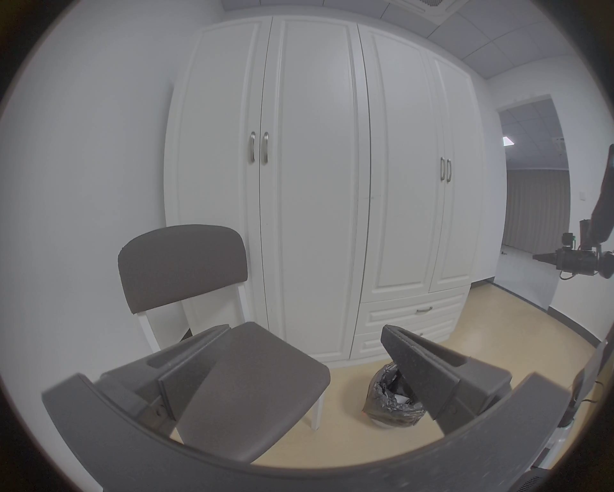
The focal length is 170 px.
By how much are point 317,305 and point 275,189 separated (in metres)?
0.483

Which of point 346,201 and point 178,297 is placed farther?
point 346,201

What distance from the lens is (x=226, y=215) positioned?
1.817 ft

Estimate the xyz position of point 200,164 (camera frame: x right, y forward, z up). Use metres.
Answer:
(-0.383, 0.500, 0.297)

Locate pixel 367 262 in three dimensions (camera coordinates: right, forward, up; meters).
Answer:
(0.246, 0.642, -0.063)

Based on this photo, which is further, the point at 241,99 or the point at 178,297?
the point at 241,99

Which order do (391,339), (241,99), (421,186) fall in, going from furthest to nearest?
(421,186) → (241,99) → (391,339)

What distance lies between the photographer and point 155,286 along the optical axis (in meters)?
0.330

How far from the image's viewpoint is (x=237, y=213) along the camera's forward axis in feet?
1.823

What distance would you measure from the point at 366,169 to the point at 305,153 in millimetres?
229

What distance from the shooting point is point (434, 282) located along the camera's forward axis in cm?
70.9

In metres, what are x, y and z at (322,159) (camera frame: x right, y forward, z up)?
(0.056, 0.536, 0.305)

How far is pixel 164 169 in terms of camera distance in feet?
1.597

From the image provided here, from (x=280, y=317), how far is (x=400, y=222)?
640 millimetres

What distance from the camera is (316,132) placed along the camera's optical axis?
51.0 cm

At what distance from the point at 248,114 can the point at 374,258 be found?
2.390ft

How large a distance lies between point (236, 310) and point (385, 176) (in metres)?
0.810

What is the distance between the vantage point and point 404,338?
0.066m

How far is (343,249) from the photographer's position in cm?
62.0

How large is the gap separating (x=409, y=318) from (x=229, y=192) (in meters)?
1.010

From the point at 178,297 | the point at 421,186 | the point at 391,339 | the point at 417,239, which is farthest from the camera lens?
the point at 417,239

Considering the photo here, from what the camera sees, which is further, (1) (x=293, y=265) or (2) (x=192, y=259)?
(1) (x=293, y=265)

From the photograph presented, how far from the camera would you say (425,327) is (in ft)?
2.569
